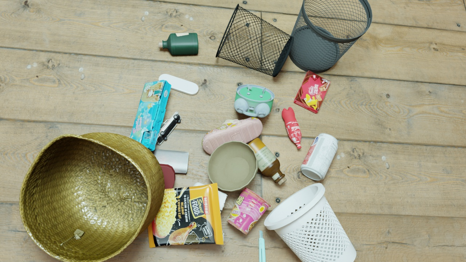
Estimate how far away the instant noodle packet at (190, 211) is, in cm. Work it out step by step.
Edge pixels: (147, 228), (222, 227)
True size ≈ 20.3 cm
Apparent size = √((222 - 147)² + (228 - 227)²) = 75 px
Focal length ≈ 330 px
Distance = focal length · true size / apparent size = 330 · 20.3 / 75 = 89.3 cm
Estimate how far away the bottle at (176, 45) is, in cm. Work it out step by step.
Edge pixels: (158, 45), (198, 43)
True size ≈ 13.4 cm
Apparent size = √((198 - 158)² + (45 - 43)²) = 40 px
Distance = focal length · true size / apparent size = 330 · 13.4 / 40 = 110.5 cm
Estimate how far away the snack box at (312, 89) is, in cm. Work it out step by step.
Edge pixels: (319, 76), (304, 108)
True size ≈ 12.3 cm
Apparent size = √((319 - 304)² + (108 - 76)²) = 35 px
Distance = focal length · true size / apparent size = 330 · 12.3 / 35 = 116.0 cm
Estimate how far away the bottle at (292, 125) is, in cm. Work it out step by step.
Edge pixels: (285, 108), (299, 149)
True size ≈ 14.0 cm
Apparent size = √((299 - 285)² + (149 - 108)²) = 43 px
Distance = focal length · true size / apparent size = 330 · 14.0 / 43 = 107.4 cm
